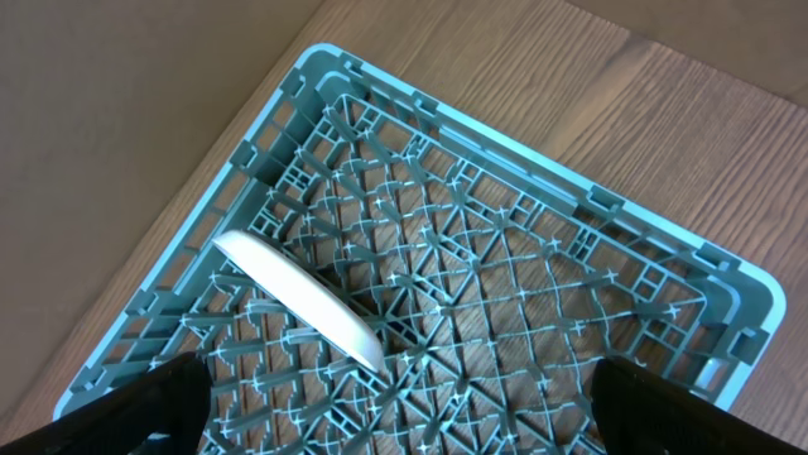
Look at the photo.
1. Relative to my fingertips, how far to the side is the teal plastic tray near (511, 276)?
A. 117 mm to the right
B. 117 mm to the left
A
2. Distance the end effector must still advance to come level with the teal plastic tray near (511, 276)?
A. 306 mm
B. 209 mm
A
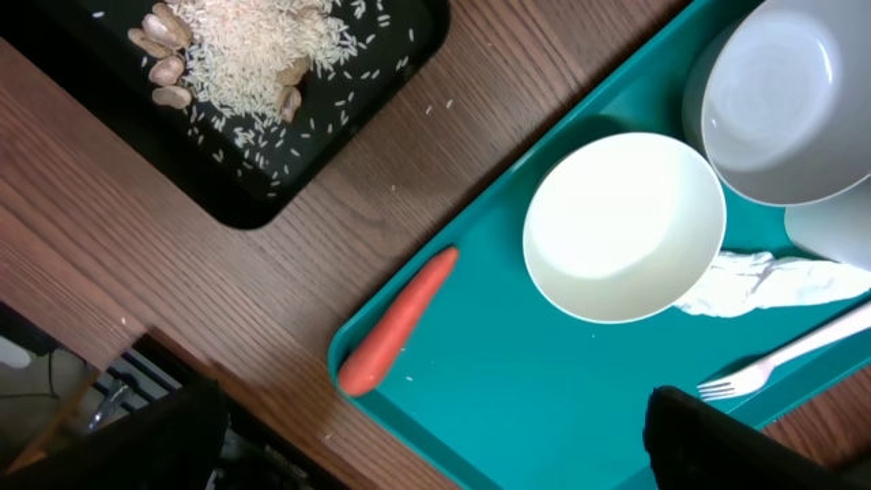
3. Relative to my fingertips, how far to the side is the small white bowl near (623, 226)?
A. 127 mm to the left
B. 127 mm to the right
B
4. Distance the end effector must still advance to come level with the orange carrot near (368, 365)?
A. 175 mm
B. 300 mm
A
